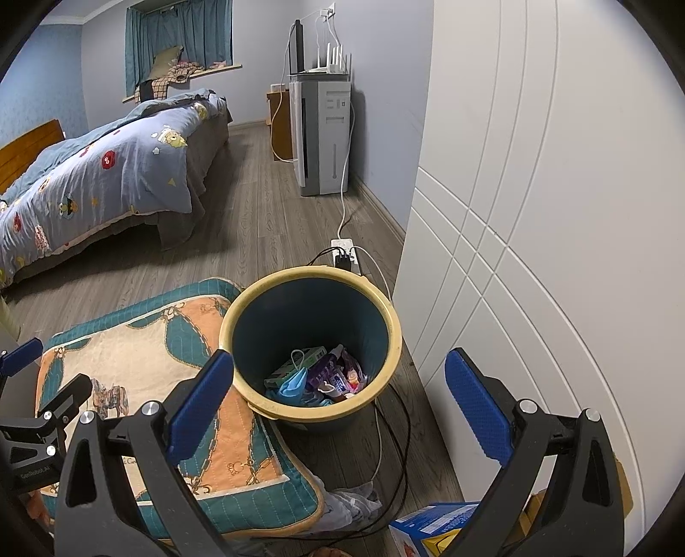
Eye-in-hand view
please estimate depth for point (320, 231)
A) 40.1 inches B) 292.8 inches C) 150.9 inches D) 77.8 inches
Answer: A
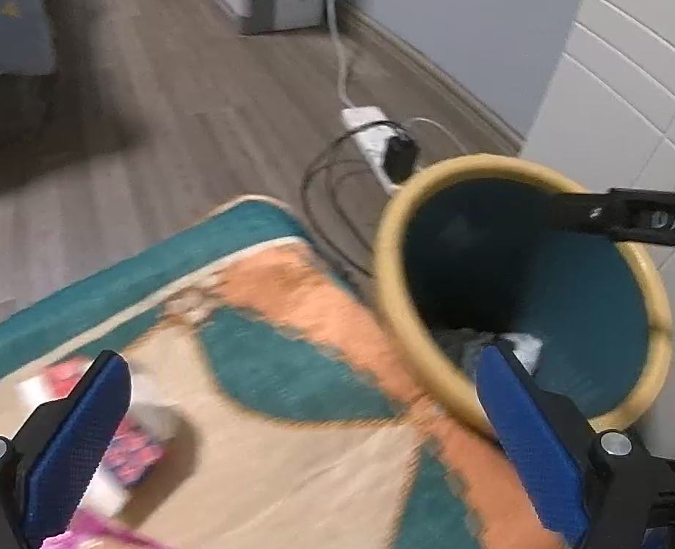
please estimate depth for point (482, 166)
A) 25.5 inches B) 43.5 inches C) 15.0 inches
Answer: C
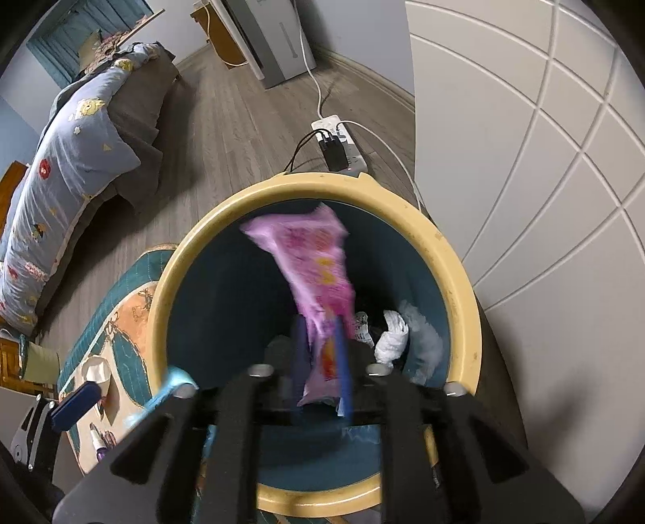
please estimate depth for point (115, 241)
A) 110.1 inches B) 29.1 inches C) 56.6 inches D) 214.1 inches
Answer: B
